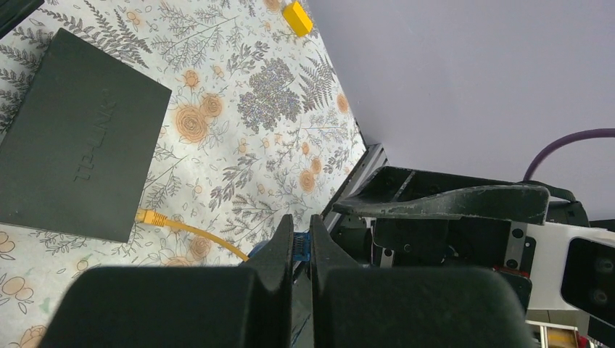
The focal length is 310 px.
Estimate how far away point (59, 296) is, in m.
0.250
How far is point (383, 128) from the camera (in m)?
0.758
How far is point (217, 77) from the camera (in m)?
0.404
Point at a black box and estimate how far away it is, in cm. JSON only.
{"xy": [77, 145], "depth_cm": 25.1}
